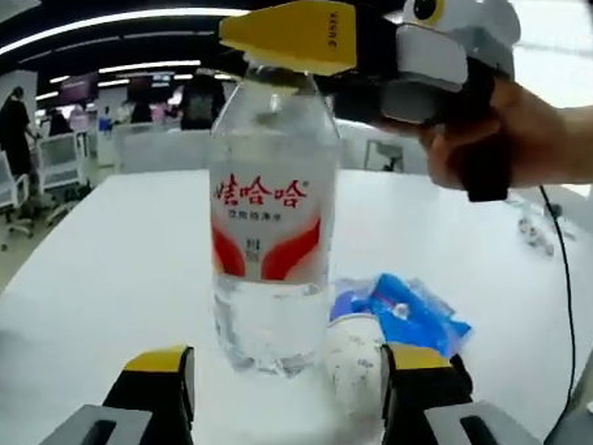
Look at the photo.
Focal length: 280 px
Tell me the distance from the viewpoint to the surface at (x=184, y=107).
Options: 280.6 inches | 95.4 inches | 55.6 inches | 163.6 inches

95.4 inches

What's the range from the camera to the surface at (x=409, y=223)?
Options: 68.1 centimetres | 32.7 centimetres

68.1 centimetres

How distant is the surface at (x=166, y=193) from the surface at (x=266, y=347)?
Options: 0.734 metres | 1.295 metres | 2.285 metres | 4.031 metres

0.734 metres

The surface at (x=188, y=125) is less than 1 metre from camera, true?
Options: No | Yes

No

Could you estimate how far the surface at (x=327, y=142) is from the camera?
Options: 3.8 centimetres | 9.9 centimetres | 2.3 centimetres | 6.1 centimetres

9.9 centimetres

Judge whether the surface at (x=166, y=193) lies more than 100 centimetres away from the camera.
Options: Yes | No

No

